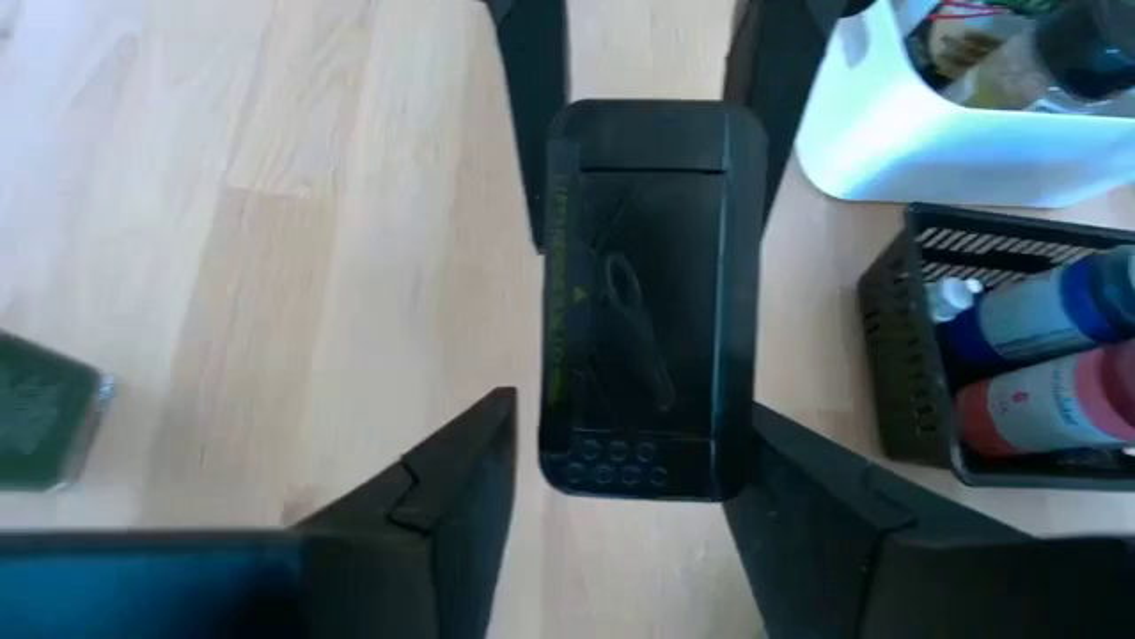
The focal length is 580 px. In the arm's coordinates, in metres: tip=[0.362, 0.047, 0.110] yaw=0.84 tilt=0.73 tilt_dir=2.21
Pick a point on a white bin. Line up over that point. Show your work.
White bin: pixel (923, 151)
Where the gripper would land: (620, 414)
Error right in the picture ≈ 0.162 m
Error up in the picture ≈ 0.135 m
Picture right, in the arm's axes = (cos(yaw), sin(yaw)) = (cos(0.84), sin(0.84)) = (0.667, 0.745)
Picture up, in the arm's axes = (-sin(yaw), cos(yaw)) = (-0.745, 0.667)
Move = error right × picture right + error up × picture up = 0.162 × (0.667, 0.745) + 0.135 × (-0.745, 0.667) = (0.007, 0.211) m
Target = tip + move = (0.362, 0.047) + (0.007, 0.211) = (0.369, 0.258) m
Length of the move = √(0.007² + 0.211²) = 0.211 m
Lined up already (within 0.02 m)? 0.211 ≥ 0.02, so no
